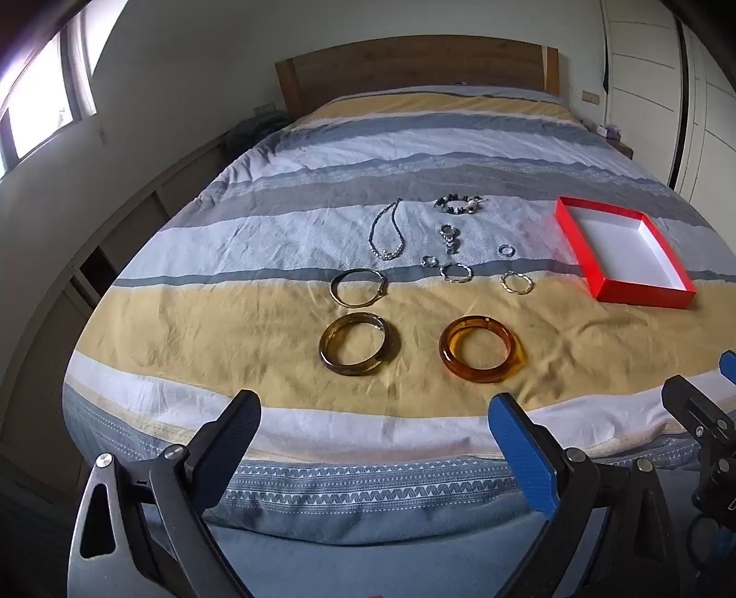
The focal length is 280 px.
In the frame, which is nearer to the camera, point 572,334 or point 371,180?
point 572,334

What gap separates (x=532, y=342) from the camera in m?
0.256

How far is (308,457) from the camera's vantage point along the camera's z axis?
0.723 ft

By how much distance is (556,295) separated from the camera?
0.285 m

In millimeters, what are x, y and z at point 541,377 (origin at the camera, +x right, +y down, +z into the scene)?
(157, 60, 229)

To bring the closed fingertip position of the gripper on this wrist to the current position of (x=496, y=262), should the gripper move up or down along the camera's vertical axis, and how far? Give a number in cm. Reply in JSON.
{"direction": "up", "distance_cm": 10.0}

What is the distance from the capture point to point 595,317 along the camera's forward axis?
25.3 centimetres

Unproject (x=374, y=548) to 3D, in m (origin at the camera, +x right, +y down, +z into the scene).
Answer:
(0.000, 0.172, 0.155)

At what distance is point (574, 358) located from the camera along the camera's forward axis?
0.234 metres

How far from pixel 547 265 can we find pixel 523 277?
4.9cm

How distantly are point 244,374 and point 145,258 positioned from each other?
49.2 centimetres

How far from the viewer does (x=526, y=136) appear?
0.746 meters

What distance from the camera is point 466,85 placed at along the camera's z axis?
122.4 cm

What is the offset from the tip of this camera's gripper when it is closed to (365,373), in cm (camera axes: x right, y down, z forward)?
(-0.8, 2.3, 13.8)

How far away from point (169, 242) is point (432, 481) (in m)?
0.691

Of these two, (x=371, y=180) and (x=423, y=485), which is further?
(x=371, y=180)

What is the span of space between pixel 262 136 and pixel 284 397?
182.8 cm

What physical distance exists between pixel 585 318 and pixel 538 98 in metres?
1.631

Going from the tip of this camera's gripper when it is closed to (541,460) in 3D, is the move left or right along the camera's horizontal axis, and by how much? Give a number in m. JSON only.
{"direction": "right", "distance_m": 0.048}

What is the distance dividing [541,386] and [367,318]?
19.2 cm

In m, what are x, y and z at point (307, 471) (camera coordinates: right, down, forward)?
(-0.054, 0.127, 0.199)

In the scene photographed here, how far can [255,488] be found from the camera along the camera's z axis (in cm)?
18.7

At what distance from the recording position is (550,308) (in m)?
0.275

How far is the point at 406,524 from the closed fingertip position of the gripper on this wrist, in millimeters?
111

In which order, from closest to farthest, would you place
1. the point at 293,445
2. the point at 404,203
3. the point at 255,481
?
the point at 255,481 → the point at 293,445 → the point at 404,203

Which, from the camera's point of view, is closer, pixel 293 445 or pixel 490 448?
pixel 490 448

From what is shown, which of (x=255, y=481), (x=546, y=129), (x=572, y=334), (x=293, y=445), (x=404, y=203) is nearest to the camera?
(x=255, y=481)
